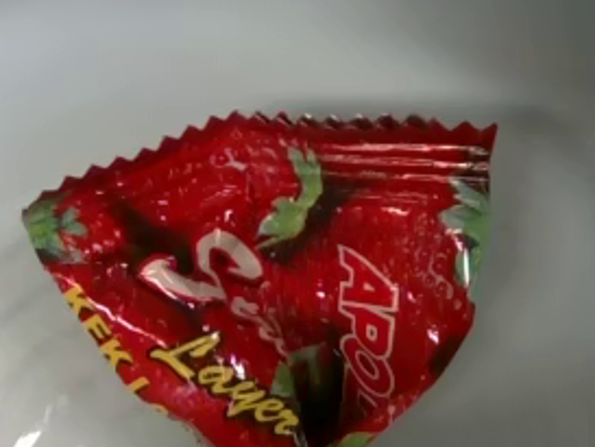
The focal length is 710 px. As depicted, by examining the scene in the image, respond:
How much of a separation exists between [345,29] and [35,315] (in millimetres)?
56

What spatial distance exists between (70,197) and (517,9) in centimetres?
6.2

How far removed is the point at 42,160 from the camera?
0.312ft

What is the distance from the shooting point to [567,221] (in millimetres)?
93

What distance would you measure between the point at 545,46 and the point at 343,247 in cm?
3.5

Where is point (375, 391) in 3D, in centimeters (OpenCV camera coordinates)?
(1.0, 2.2, 9.1)

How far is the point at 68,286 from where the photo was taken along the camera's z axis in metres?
0.093

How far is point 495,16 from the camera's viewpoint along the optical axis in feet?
0.289

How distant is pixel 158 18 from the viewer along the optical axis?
0.304ft

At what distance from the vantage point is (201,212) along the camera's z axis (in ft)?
0.303

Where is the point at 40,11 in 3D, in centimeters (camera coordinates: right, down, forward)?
(-3.3, -2.7, 9.2)

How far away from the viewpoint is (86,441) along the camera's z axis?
0.312ft

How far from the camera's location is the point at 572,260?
9.3cm

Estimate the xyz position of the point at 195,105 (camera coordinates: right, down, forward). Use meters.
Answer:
(-0.014, -0.016, 0.095)

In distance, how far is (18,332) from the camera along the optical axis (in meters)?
0.095

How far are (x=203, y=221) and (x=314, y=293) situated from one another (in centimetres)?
1.7

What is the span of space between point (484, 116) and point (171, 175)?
42 millimetres
